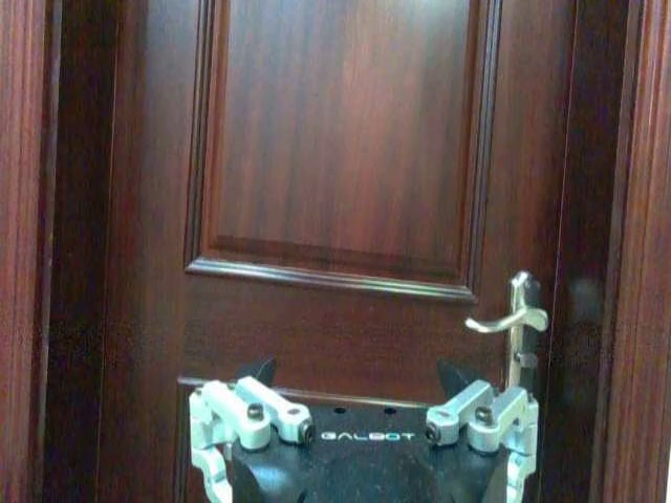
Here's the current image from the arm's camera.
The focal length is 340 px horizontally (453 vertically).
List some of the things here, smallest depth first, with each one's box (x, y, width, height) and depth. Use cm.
1. silver door handle: [466, 306, 82, 27]; 46.6 cm
2. brown wooden door: [99, 0, 474, 501]; 51.3 cm

